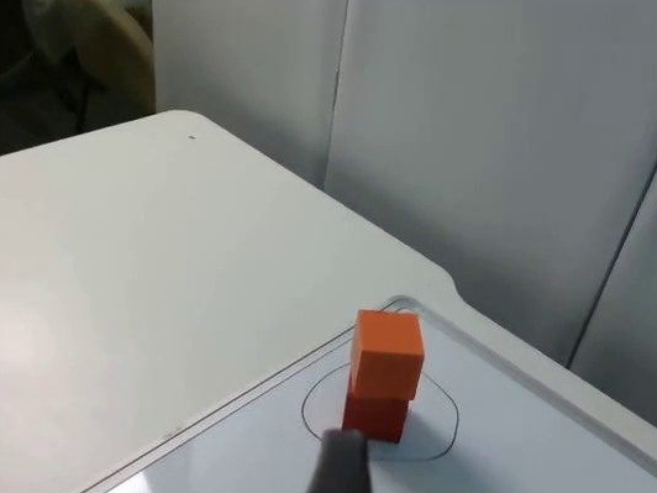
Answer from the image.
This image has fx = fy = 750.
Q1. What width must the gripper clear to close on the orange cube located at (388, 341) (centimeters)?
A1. Around 5.4 centimeters, I'd say.

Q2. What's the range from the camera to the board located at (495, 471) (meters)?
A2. Somewhere near 0.618 meters.

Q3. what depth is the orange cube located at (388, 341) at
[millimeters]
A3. I'd say 577 millimeters.

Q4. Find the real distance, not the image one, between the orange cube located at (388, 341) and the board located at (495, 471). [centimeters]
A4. Around 14.8 centimeters, point to point.

